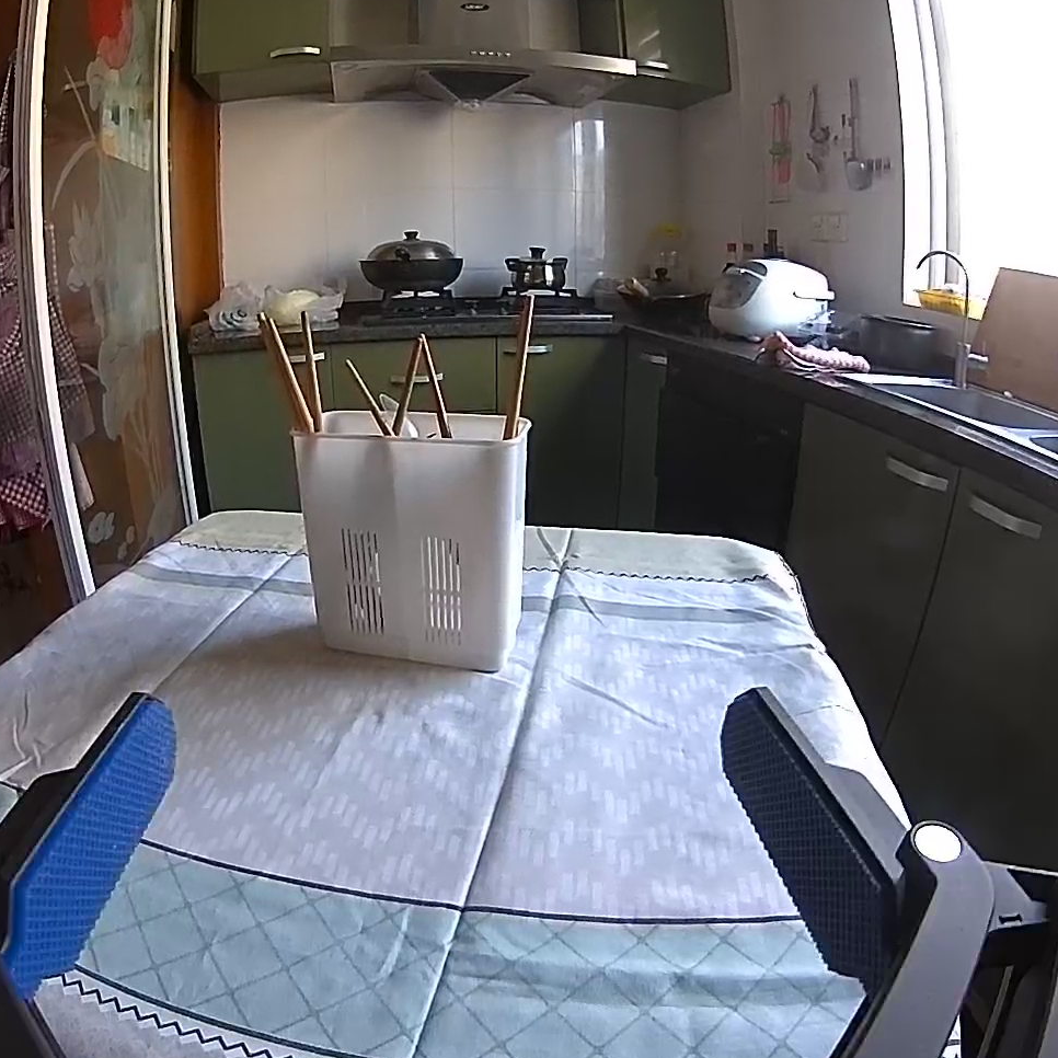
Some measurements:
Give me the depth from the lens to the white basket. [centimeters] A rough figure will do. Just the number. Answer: 40
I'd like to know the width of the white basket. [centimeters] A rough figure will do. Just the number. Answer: 14
